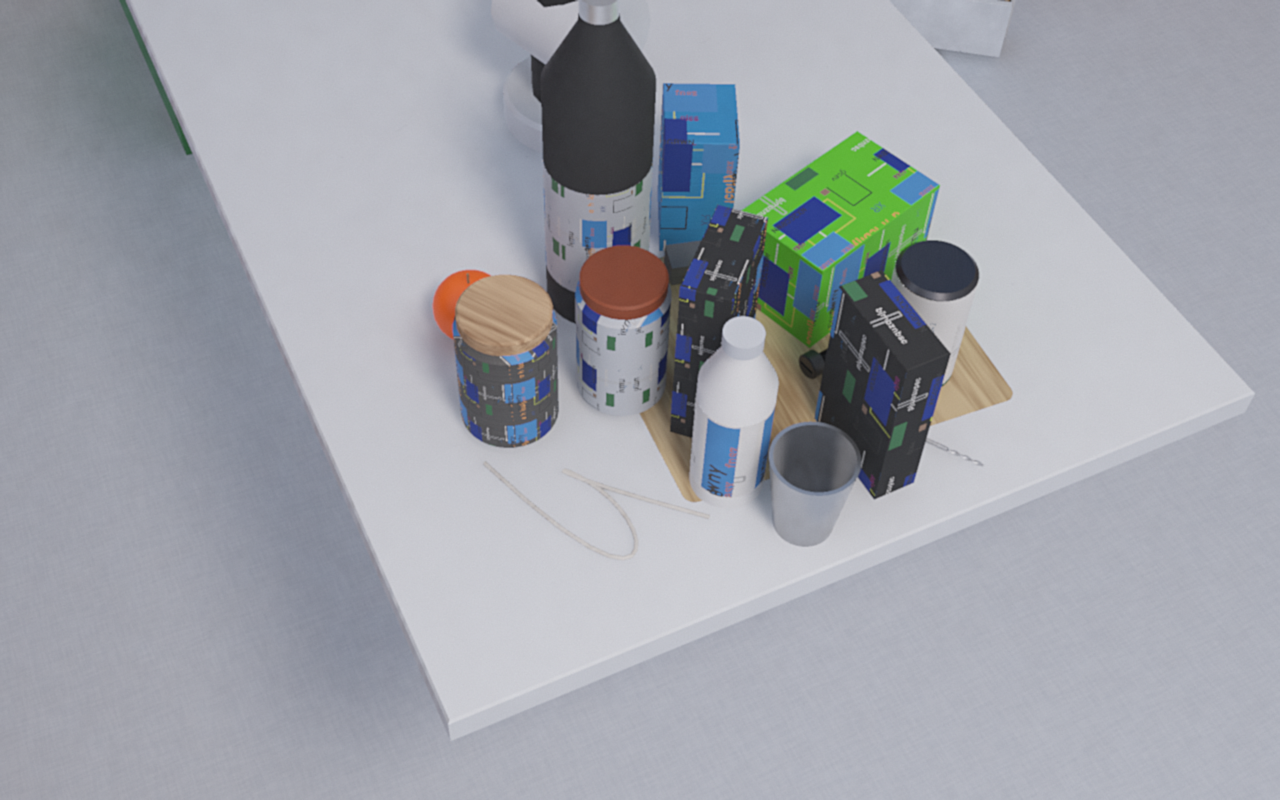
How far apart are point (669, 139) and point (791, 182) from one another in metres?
0.110

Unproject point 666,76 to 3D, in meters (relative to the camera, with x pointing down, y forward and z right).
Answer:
(-0.322, 1.523, 0.026)

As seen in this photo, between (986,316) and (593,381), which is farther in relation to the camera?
(986,316)

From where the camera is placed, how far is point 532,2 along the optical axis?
1.355 meters

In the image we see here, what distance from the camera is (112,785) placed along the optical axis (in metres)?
1.790

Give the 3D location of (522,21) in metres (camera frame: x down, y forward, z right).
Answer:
(-0.338, 1.367, -0.105)

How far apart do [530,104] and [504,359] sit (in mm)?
387

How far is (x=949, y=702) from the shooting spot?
188.9 centimetres

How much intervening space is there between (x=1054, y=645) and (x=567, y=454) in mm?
964

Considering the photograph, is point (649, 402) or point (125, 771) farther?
point (125, 771)

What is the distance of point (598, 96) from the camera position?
1.123 m

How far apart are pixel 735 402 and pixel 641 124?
0.227 m

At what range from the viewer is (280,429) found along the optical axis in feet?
6.972

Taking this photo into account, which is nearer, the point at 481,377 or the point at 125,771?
the point at 481,377

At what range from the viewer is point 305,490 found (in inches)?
81.16

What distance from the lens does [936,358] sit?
1088 mm

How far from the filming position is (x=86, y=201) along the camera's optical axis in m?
2.395

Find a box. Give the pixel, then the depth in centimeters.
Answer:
(714, 300), 110.6 centimeters
